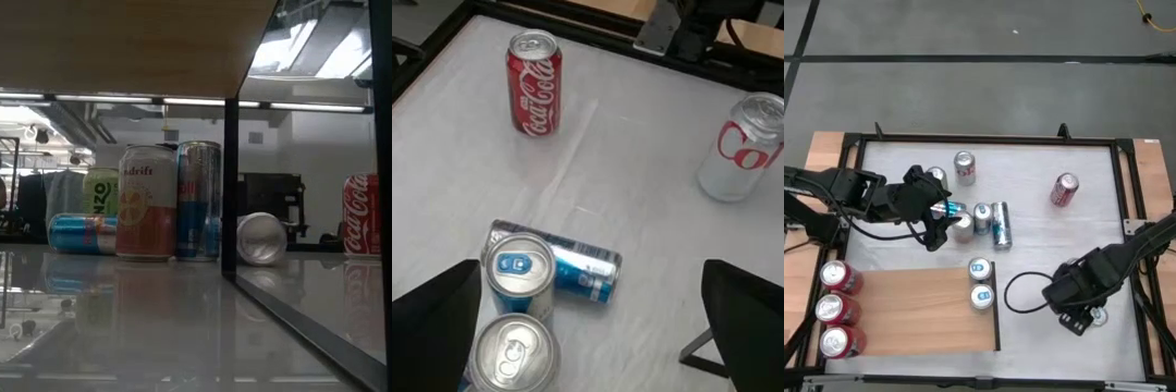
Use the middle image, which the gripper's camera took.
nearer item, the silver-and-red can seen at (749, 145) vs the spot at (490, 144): the silver-and-red can seen at (749, 145)
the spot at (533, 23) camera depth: 25.9 inches
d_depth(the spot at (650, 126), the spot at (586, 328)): 6.2 inches
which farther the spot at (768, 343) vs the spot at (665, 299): the spot at (665, 299)
